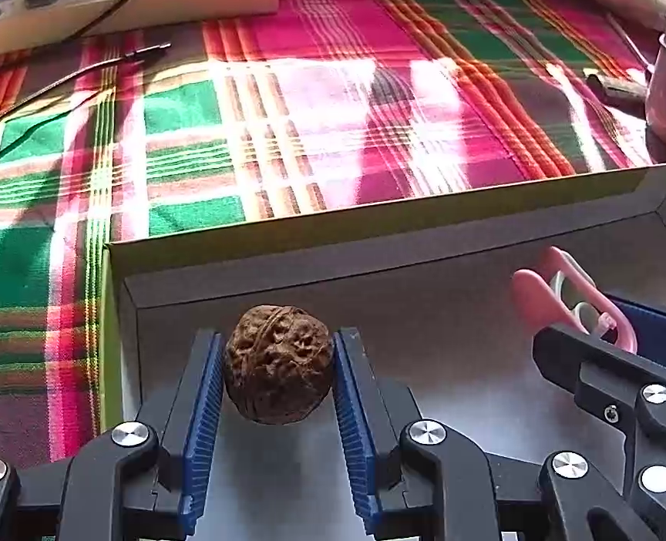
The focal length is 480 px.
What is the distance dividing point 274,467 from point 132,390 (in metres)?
0.04

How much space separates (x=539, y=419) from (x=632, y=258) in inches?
3.61

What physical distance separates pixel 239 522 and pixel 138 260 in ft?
0.26

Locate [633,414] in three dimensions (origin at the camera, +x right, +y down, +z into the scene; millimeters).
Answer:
(73, 36, 94)

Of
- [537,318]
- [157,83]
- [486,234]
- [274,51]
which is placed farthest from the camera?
[274,51]

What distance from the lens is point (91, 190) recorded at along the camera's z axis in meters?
0.17

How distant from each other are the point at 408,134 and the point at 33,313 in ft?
0.57

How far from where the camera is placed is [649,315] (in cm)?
12.6

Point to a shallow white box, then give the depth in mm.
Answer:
(431,265), 167 mm

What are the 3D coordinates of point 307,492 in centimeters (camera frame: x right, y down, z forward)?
(-0.6, 6.2, 12.2)

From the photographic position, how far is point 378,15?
28.0cm

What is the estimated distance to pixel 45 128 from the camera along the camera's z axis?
19.0 cm

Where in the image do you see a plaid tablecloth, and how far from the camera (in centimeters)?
(277, 98), 21.4 centimeters

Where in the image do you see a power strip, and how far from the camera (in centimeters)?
[99, 1], 22.6 centimeters

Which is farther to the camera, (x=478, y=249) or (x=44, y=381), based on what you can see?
(x=478, y=249)

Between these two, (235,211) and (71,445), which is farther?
(235,211)

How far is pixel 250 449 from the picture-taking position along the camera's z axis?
4.97 inches

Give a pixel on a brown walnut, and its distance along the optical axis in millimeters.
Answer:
[278, 375], 107 millimeters

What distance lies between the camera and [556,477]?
70 mm

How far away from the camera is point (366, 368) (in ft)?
0.34

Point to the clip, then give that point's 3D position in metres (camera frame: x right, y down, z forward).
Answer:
(566, 292), at (0.078, 0.009, 0.146)

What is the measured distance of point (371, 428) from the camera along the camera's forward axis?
0.09 meters
